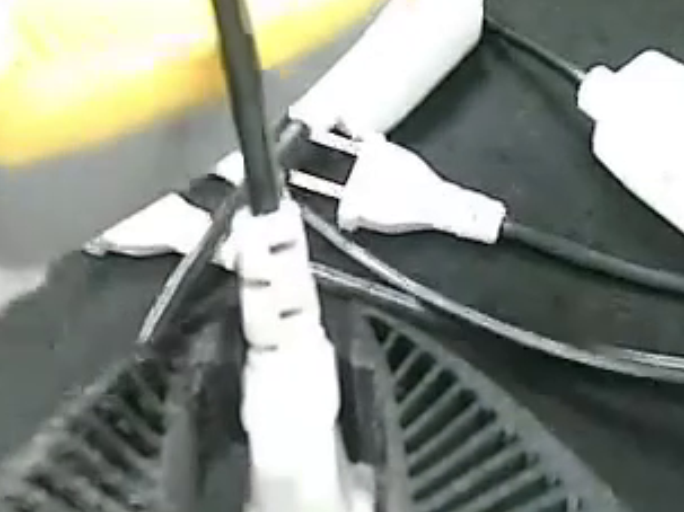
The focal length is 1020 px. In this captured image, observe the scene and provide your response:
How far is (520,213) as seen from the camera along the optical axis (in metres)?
0.25

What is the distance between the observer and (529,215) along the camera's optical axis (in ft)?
0.81

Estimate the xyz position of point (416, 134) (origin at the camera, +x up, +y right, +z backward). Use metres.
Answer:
(0.031, 0.019, -0.260)

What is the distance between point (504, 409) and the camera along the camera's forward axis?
108 millimetres

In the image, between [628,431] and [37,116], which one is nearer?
[37,116]

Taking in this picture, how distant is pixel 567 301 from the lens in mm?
238

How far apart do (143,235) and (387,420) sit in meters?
0.15

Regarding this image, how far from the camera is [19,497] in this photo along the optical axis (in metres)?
0.10

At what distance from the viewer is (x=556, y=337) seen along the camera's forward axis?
0.771ft

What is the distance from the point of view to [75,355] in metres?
0.25

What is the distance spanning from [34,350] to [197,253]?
0.04 metres

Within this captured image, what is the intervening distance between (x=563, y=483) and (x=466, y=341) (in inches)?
5.49

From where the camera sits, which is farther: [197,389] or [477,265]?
[477,265]

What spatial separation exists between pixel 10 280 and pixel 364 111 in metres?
0.15

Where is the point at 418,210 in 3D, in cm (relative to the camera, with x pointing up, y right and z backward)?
(1.1, 1.8, -24.2)

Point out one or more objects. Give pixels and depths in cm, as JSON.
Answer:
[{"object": "white two-prong plug", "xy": [299, 510], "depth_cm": 12.2}]

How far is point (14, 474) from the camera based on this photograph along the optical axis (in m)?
0.10

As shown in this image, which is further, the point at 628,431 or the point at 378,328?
the point at 628,431
